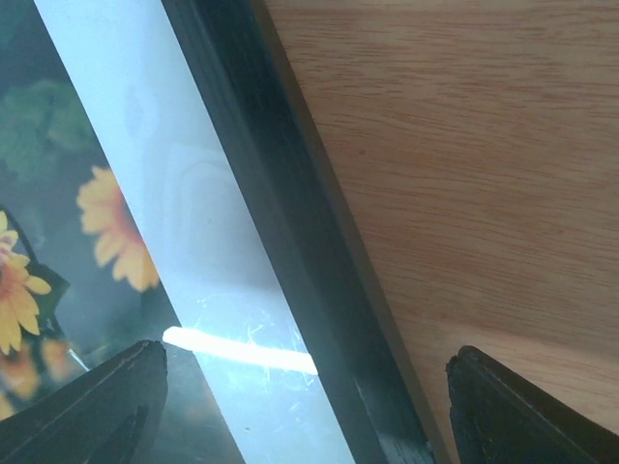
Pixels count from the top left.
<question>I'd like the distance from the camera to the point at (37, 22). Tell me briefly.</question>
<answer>12.5 centimetres from the camera.</answer>
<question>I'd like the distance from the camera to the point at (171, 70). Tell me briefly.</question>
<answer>11.9 centimetres from the camera.</answer>
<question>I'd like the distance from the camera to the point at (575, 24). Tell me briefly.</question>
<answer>9.5 centimetres from the camera.</answer>
